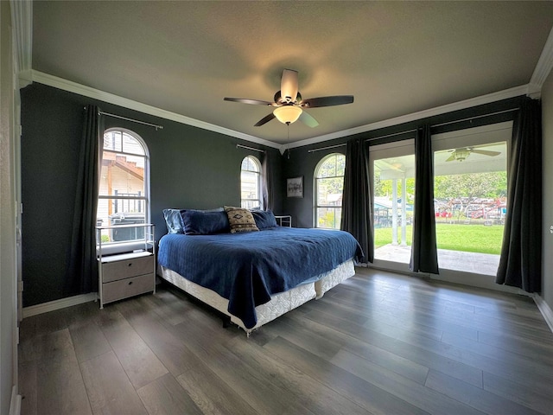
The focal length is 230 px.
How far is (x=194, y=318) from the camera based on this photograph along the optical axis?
7.65 feet

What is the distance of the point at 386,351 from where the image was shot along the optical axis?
5.89 ft

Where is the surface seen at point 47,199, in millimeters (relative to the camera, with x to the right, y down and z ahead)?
(-2497, -89, 2506)

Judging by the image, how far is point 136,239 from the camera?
333 centimetres

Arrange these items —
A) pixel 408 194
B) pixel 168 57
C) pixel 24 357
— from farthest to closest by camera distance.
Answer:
pixel 408 194
pixel 168 57
pixel 24 357

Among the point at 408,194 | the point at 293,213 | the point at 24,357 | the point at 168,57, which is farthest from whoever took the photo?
the point at 293,213

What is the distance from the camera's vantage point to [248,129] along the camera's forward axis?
4273 millimetres

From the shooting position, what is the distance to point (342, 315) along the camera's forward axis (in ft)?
7.86

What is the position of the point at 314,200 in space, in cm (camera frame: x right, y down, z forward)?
(81, -16, 498)

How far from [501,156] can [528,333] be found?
221 cm

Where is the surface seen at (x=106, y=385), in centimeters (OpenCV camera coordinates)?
(-108, 113, 147)

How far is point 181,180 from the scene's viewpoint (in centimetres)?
369

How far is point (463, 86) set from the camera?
273cm

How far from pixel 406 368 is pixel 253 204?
3.85 metres

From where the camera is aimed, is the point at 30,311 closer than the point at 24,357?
No

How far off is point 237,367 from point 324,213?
3670 mm

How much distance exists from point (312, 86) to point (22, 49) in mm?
2720

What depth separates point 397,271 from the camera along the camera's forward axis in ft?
12.5

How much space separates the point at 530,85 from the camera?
266 cm

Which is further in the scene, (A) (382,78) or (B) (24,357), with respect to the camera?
(A) (382,78)

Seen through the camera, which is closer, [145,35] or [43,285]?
[145,35]

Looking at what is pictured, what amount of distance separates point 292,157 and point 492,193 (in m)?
3.52

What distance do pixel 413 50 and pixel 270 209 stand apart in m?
3.49
